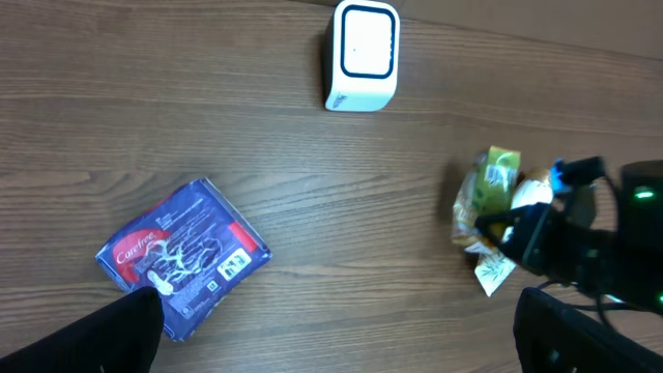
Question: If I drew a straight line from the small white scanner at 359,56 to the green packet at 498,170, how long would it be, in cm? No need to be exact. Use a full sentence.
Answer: distance from the small white scanner at 359,56 to the green packet at 498,170 is roughly 23 cm

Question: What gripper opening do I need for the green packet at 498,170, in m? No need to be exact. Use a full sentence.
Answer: A gripper closing on the green packet at 498,170 needs an opening of about 0.05 m.

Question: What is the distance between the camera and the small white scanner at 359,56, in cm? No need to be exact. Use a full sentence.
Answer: The depth of the small white scanner at 359,56 is 42 cm.

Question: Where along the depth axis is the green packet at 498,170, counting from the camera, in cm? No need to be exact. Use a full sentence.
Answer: From the viewpoint of this photo, the green packet at 498,170 is 42 cm away.

